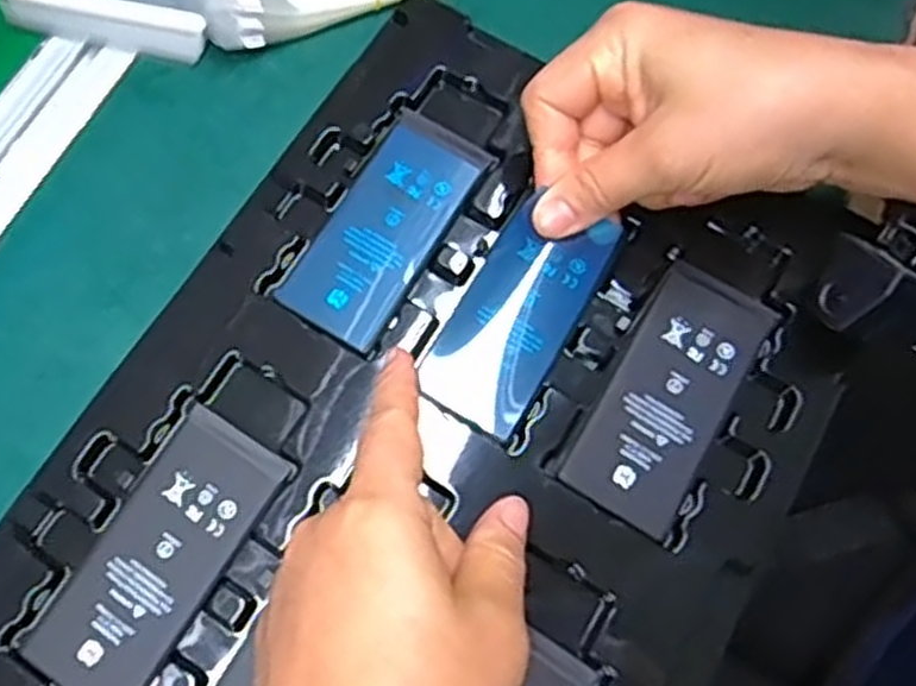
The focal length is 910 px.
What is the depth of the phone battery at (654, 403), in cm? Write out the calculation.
Edges: (722, 285), (606, 512)
True size ~ 9.5 cm
Size in the image = sqrt((722 - 606)**2 + (512 - 285)**2) = 255 px
Depth = focal length * true size / size in the image = 910 * 9.5 / 255 = 33.9 cm
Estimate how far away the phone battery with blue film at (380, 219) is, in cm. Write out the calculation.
Edges: (444, 132), (317, 329)
True size ~ 9.3 cm
Size in the image = sqrt((444 - 317)**2 + (329 - 132)**2) = 234 px
Depth = focal length * true size / size in the image = 910 * 9.3 / 234 = 36.2 cm
